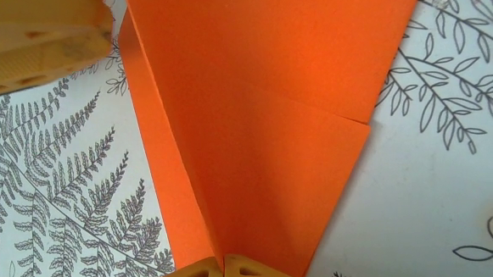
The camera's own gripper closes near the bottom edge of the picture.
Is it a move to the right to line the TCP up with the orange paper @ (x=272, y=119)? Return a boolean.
True
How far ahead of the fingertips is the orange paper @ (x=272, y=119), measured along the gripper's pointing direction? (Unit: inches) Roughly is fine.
1
